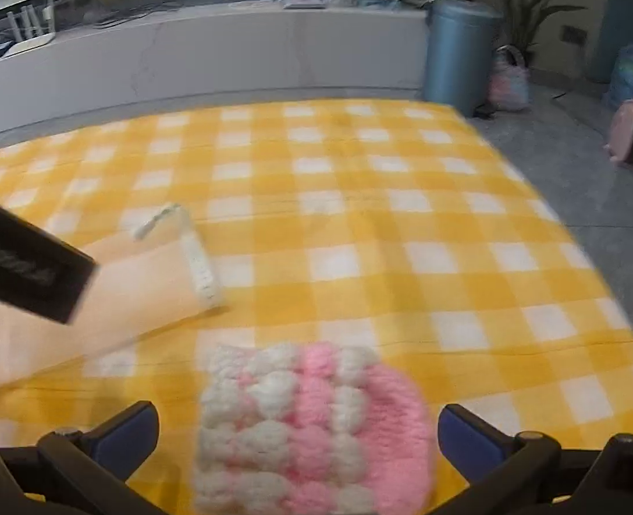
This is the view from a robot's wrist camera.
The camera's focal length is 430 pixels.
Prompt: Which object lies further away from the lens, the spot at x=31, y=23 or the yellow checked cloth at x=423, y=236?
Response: The spot at x=31, y=23.

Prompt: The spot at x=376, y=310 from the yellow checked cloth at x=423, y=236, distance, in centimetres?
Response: Approx. 6.9 centimetres.

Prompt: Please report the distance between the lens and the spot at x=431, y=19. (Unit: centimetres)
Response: Approx. 133.6 centimetres.

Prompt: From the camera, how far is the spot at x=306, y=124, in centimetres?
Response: Approx. 37.5 centimetres.

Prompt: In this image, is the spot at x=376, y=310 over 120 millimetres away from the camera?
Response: Yes.

